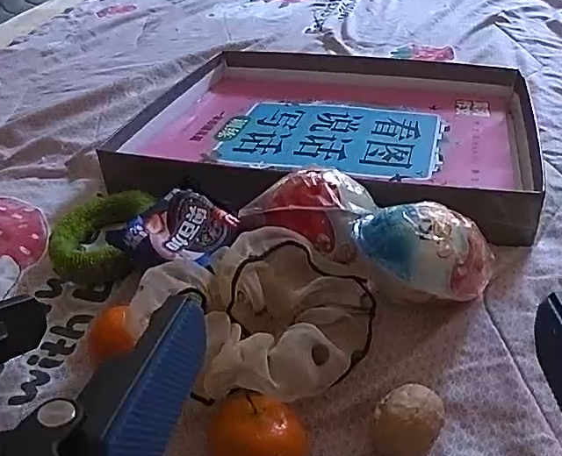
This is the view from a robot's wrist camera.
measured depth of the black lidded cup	Can't see any black lidded cup.
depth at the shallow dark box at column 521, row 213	0.291 m.
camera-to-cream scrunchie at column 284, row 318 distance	0.243 m.
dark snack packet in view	Yes.
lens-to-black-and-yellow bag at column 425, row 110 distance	Not in the image.
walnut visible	Yes.
